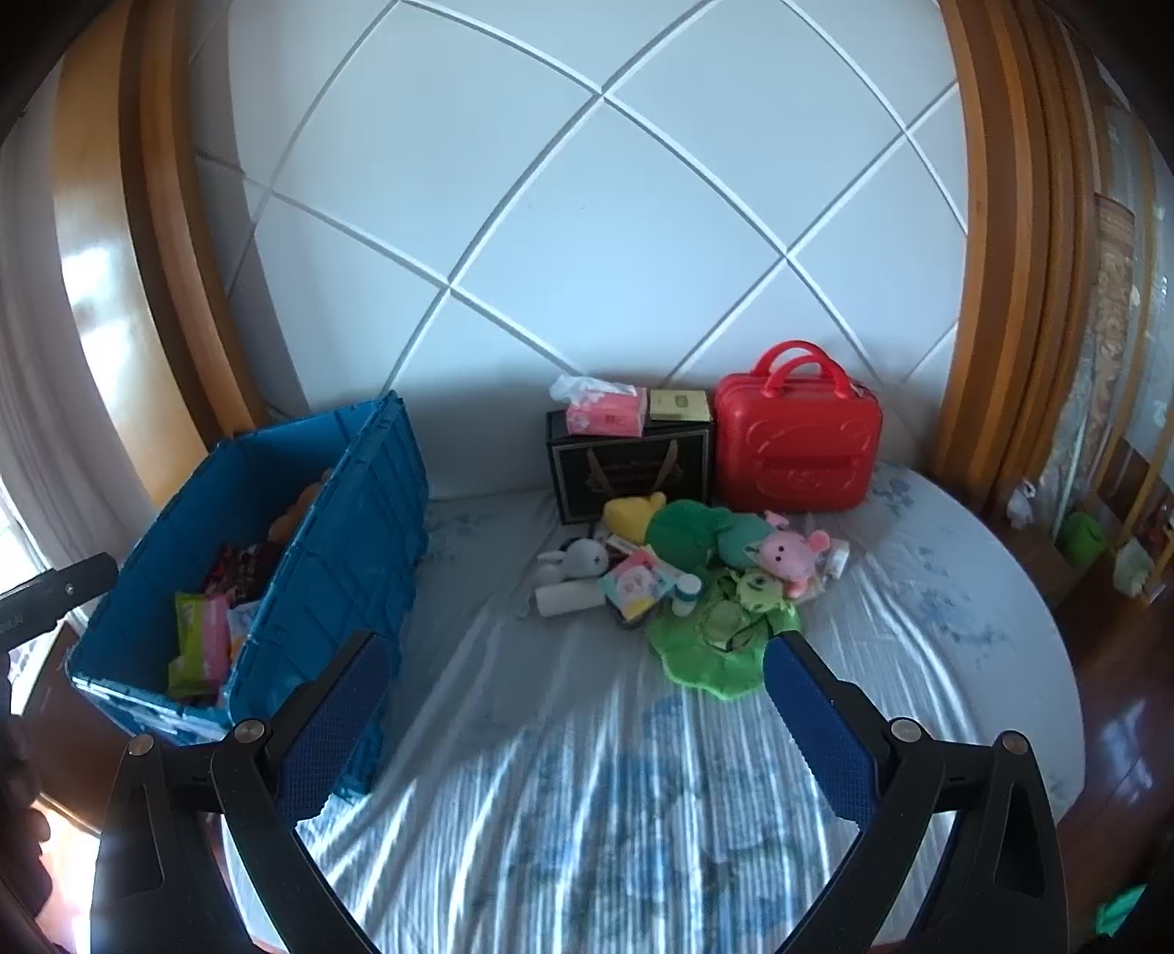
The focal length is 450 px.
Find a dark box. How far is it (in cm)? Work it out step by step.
Position in the image: (593, 472)
Edges: (550, 467), (711, 467)
Span in the image = 711 − 550 = 161 px
Real span ≈ 27.8 cm
Distance from the camera = focal length × real span ÷ span in the image = 450 × 27.8 ÷ 161 = 77.7 cm
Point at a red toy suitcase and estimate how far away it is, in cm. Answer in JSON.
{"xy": [797, 439], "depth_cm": 66.6}
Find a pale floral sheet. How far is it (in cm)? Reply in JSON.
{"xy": [560, 800], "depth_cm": 44.5}
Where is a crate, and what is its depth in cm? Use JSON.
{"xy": [344, 574], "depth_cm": 44.2}
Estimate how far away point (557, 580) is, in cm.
68.1
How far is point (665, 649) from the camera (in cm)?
58.8
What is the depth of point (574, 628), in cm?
64.6
